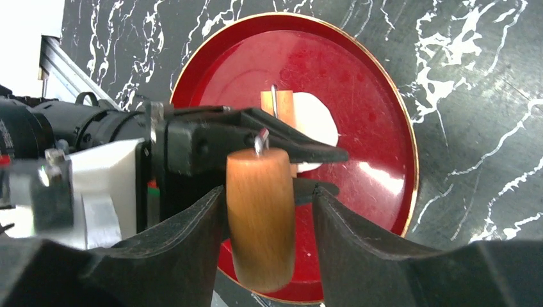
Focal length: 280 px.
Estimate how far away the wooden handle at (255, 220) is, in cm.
12.1
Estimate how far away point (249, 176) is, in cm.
11.3
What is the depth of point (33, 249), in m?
0.034
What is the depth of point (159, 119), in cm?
12.7
